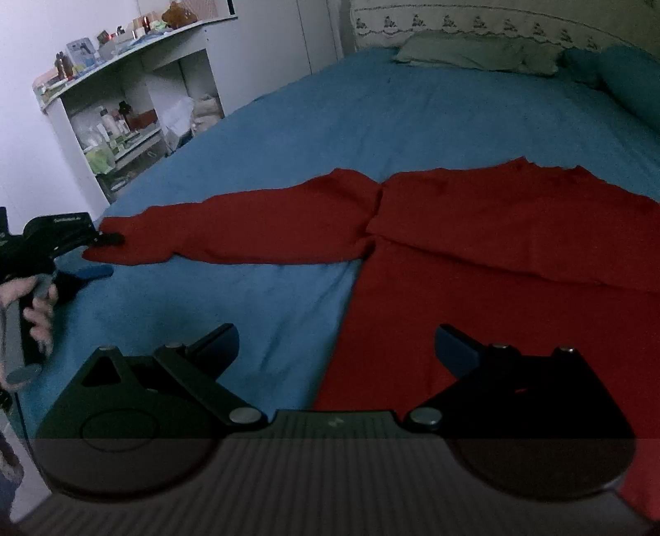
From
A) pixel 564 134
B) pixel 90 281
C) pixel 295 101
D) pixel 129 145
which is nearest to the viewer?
pixel 90 281

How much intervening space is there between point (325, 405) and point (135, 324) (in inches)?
8.30

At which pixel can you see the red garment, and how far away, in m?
(487, 264), 0.243 m

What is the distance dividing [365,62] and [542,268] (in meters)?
1.225

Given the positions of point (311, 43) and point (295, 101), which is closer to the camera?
point (295, 101)

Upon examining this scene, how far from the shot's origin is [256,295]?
0.871 ft

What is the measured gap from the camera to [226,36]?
0.775 metres

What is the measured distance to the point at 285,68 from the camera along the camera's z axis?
3.793 ft

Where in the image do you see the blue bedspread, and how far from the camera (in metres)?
(413, 116), 0.542 metres

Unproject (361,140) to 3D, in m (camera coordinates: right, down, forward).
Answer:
(0.048, -0.207, 0.481)

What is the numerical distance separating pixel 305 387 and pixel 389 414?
0.507ft

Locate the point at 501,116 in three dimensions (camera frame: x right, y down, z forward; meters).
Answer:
(0.353, -0.313, 0.517)

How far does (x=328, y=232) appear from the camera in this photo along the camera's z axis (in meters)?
0.308

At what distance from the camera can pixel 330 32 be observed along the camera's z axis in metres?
1.462

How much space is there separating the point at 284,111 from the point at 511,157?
0.513m

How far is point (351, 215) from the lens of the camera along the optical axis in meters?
0.320

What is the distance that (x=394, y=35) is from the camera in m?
1.318

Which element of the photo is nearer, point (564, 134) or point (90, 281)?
point (90, 281)

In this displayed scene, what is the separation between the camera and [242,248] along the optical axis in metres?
0.310
